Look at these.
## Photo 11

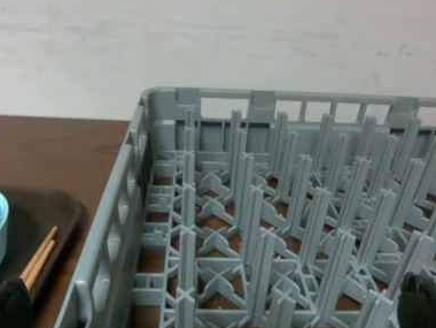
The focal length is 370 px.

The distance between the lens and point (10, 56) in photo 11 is 21.9 in.
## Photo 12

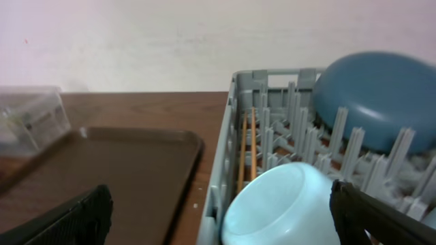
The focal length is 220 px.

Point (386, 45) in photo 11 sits 22.2 in from the camera.
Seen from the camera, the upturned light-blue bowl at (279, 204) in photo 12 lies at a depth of 6.8 in.
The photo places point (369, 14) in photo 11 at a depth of 21.4 in.
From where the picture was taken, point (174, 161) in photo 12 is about 15.0 in away.
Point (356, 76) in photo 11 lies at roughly 23.1 in from the camera.
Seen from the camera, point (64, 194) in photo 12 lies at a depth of 13.1 in.
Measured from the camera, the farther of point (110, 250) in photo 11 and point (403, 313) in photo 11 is point (110, 250) in photo 11.
